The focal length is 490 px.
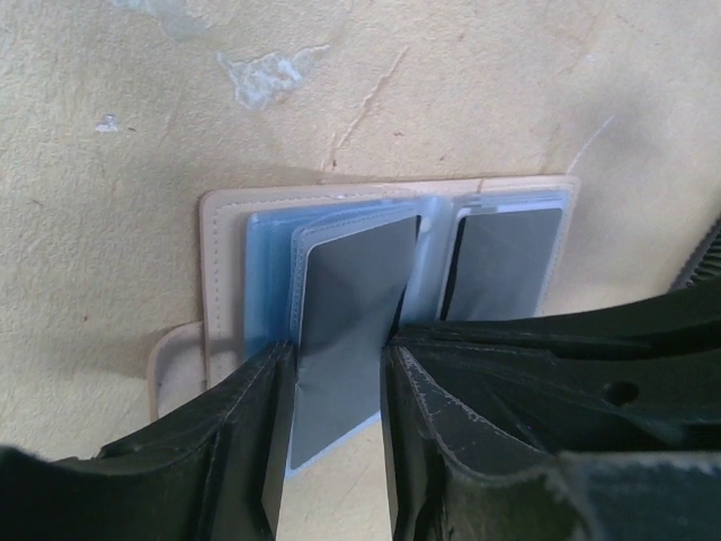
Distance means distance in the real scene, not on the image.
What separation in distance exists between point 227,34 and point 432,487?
11.2 cm

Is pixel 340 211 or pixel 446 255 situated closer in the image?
pixel 340 211

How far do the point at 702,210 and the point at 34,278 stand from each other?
0.342 m

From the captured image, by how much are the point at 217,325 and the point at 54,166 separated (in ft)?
0.209

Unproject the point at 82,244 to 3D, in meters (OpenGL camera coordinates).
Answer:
(-0.070, 0.007, -0.123)

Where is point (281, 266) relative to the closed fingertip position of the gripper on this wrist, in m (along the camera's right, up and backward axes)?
(-0.019, 0.026, -0.008)

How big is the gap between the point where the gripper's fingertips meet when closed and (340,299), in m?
0.025

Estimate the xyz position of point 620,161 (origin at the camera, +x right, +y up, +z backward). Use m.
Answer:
(0.124, 0.052, -0.230)

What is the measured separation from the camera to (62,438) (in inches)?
5.59

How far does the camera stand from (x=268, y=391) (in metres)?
0.115

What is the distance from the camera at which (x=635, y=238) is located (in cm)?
26.8

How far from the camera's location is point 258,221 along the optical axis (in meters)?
0.144

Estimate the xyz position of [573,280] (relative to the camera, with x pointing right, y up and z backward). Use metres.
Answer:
(0.111, -0.005, -0.251)

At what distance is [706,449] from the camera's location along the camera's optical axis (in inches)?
4.79

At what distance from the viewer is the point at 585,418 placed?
0.455ft

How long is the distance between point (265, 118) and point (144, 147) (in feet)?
0.106

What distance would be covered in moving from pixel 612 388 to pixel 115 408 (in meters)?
0.146

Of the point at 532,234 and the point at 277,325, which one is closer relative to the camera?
the point at 277,325

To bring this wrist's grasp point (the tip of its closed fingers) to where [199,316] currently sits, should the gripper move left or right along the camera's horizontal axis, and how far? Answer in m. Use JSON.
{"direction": "left", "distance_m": 0.042}

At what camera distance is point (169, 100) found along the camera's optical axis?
0.392ft

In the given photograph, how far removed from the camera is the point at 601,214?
0.783ft

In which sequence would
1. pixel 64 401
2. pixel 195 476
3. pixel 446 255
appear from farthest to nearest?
pixel 446 255 > pixel 64 401 > pixel 195 476

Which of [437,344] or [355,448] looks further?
[355,448]

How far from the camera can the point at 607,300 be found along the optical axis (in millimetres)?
279

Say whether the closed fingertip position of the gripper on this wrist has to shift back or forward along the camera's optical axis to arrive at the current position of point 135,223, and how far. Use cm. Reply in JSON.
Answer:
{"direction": "back", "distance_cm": 2.1}

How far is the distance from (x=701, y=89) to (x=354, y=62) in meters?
0.200

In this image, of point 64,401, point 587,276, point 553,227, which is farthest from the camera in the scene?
point 587,276
